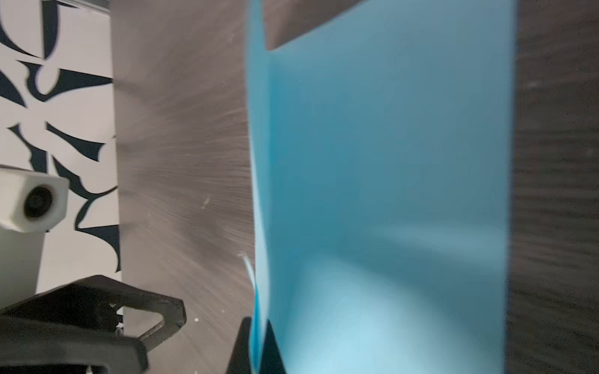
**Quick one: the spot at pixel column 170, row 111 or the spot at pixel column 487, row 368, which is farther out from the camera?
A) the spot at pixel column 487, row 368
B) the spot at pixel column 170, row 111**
B

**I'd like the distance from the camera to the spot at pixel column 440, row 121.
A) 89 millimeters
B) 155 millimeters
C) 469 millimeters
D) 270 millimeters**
A

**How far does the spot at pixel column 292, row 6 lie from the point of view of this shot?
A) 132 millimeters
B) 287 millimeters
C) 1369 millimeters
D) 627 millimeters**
A

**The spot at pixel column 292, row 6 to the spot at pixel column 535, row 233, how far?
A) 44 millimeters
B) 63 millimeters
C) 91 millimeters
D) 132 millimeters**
D

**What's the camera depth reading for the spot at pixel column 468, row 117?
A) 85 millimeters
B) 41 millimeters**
A

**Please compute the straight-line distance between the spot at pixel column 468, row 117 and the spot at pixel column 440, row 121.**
7 millimeters

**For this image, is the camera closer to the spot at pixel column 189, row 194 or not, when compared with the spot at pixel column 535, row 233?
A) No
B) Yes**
A

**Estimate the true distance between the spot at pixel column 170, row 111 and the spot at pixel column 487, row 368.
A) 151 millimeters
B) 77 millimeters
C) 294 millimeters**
C

